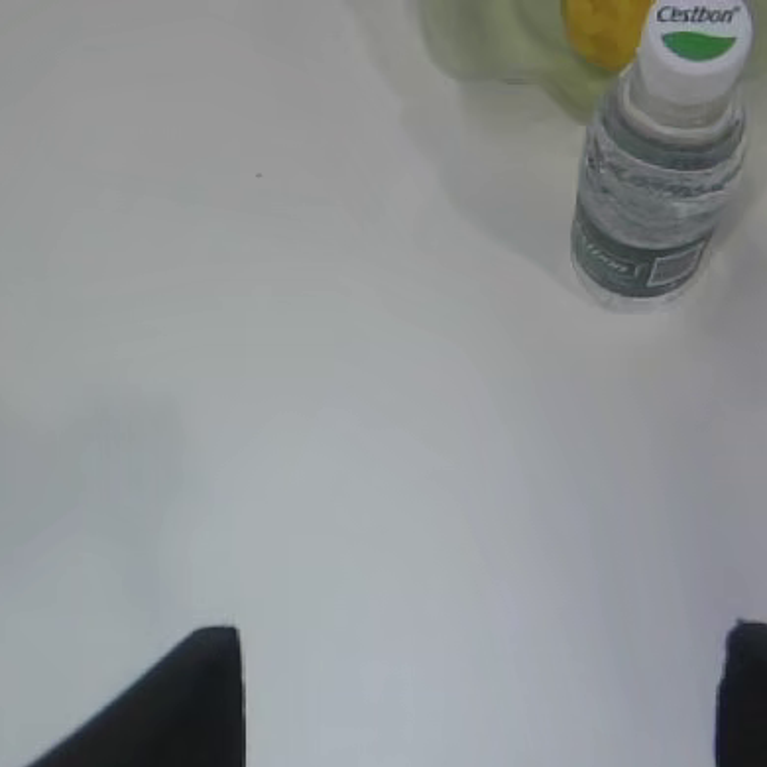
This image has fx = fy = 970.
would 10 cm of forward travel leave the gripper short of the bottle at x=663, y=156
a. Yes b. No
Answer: a.
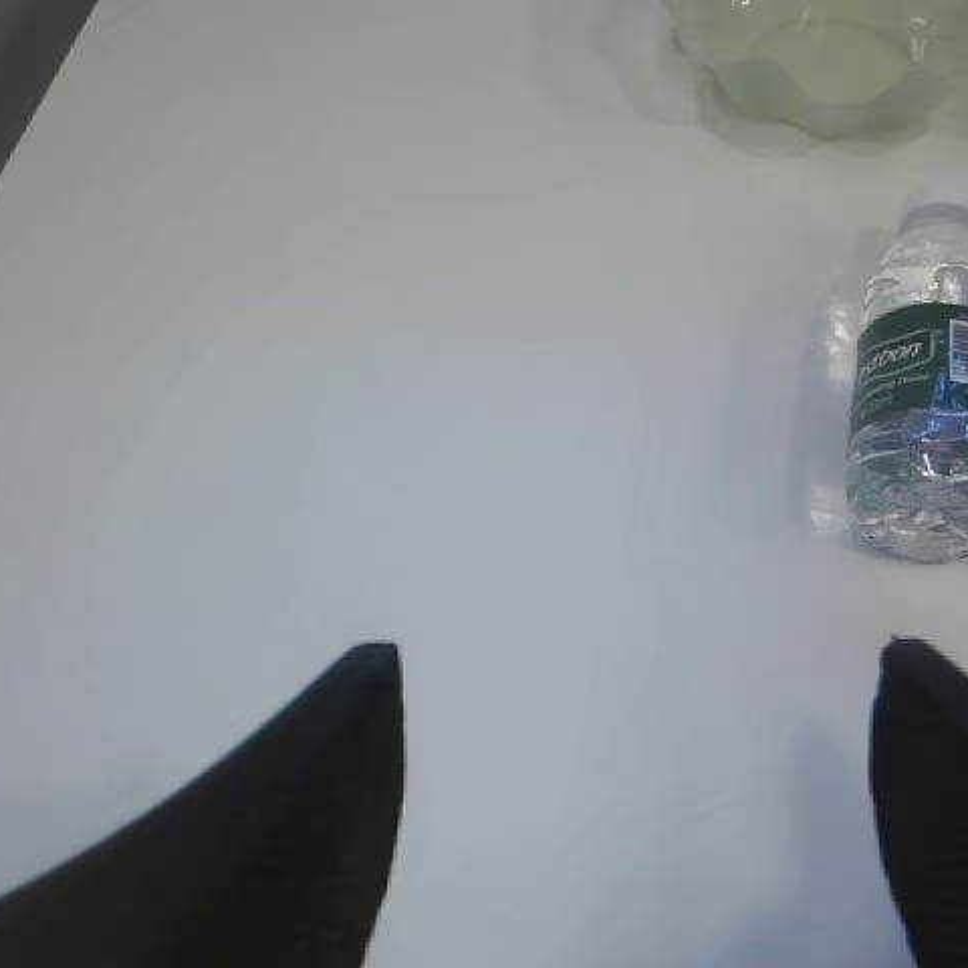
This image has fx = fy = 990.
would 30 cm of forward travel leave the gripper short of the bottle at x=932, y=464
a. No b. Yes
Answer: a.
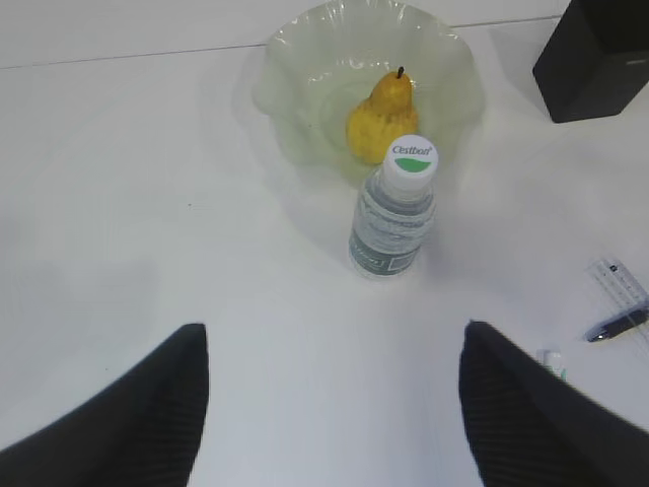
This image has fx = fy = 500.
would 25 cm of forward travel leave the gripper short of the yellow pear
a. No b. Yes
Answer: b.
